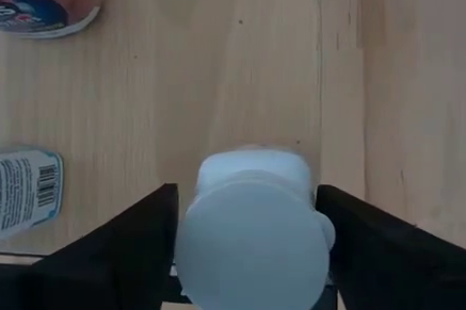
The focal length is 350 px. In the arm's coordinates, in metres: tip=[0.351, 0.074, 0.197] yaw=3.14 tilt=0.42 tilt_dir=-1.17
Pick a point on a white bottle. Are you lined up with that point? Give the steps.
White bottle: at (251, 246)
Where the gripper would land: (253, 203)
Error right in the image: about 0.002 m
Error up in the image: about -0.006 m
Image right, in the arm's axes = (cos(yaw), sin(yaw)) = (cos(3.14), sin(3.14)) = (-1.000, 0.002)
Image up, in the arm's axes = (-sin(yaw), cos(yaw)) = (-0.002, -1.000)
Move = error right * image right + error up * image up = 0.002 * (-1.000, 0.002) + (-0.006) * (-0.002, -1.000) = (-0.002, 0.006) m
New position = tip + move = (0.351, 0.074) + (-0.002, 0.006) = (0.349, 0.080) m
Distance to move = sqrt((-0.002)^2 + 0.006^2) = 0.006 m
Lined up (within 0.02 m)? 0.006 < 0.02, so yes
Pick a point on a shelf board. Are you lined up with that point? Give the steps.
Shelf board: at (230, 54)
Where the gripper would land: (253, 203)
Error right in the image: about -0.015 m
Error up in the image: about 0.064 m
Image right, in the arm's axes = (cos(yaw), sin(yaw)) = (cos(3.14), sin(3.14)) = (-1.000, 0.002)
Image up, in the arm's axes = (-sin(yaw), cos(yaw)) = (-0.002, -1.000)
Move = error right * image right + error up * image up = -0.015 * (-1.000, 0.002) + 0.064 * (-0.002, -1.000) = (0.015, -0.064) m
New position = tip + move = (0.351, 0.074) + (0.015, -0.064) = (0.366, 0.010) m
Distance to move = sqrt(0.015^2 + (-0.064)^2) = 0.066 m
Lined up (within 0.02 m)? 0.066 >= 0.02, so no
